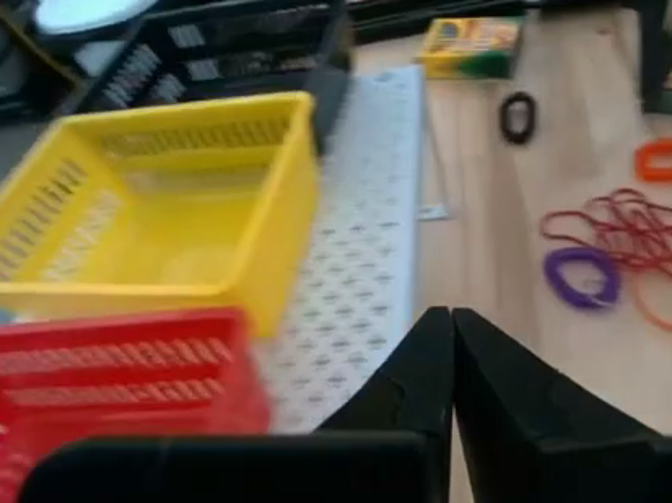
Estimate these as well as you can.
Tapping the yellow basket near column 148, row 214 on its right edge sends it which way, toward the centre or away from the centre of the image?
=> away from the centre
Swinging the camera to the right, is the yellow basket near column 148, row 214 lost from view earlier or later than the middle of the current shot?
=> earlier
